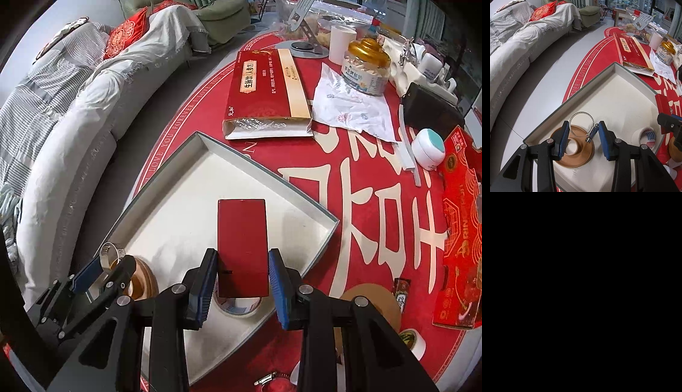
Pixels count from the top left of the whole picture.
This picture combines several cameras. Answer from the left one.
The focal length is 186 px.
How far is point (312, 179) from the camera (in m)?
0.214
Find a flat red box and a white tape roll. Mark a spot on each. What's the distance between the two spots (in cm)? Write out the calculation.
Flat red box: at (242, 241), depth ≈ 11.9 cm
White tape roll: at (241, 307), depth ≈ 15.2 cm
Gap in the image plane ≈ 7.0 cm
Depth gap = 15.2 - 11.9 = 3.3 cm
Distance = √(gap in the image plane² + depth gap²) = √(7.0² + 3.3²) = 7.7 cm
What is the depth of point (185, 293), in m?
0.073
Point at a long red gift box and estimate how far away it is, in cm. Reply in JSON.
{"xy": [265, 90], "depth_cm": 25.5}
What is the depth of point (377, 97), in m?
0.247
